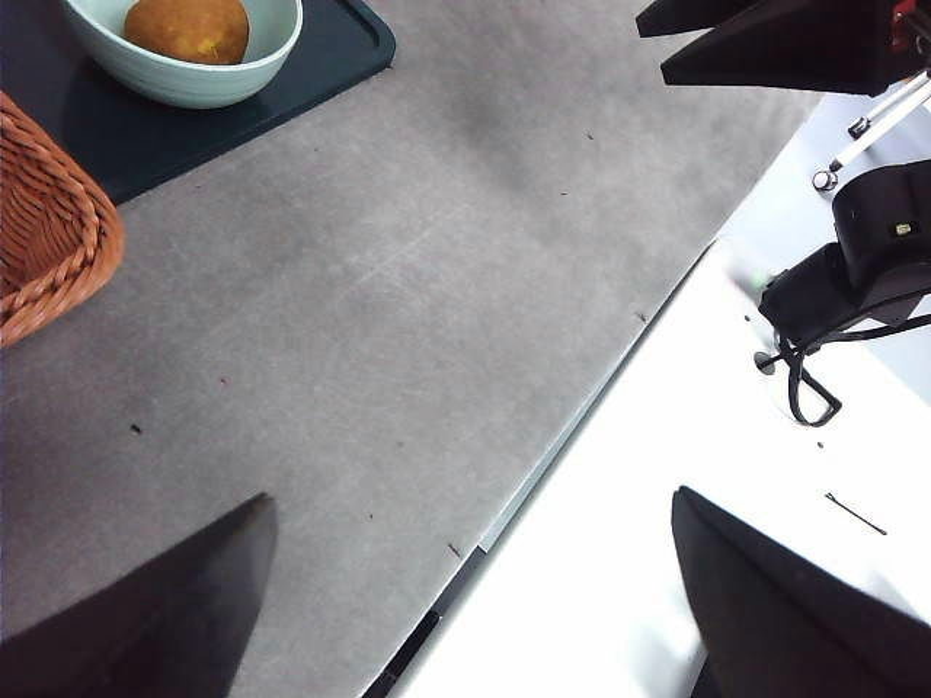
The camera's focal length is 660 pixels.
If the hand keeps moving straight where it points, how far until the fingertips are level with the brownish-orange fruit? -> about 27.0 cm
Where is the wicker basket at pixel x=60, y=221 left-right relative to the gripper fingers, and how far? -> left by 16.9 cm
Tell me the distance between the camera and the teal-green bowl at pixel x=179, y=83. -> about 33.1 cm
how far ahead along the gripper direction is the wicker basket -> about 16.4 cm
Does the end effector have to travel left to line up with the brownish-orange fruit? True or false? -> true
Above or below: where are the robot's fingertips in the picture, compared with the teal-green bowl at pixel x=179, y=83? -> below
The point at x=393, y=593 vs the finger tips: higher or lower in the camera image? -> lower
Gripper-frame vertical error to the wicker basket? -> up by 2.6 cm
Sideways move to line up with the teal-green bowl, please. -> left by 14.9 cm
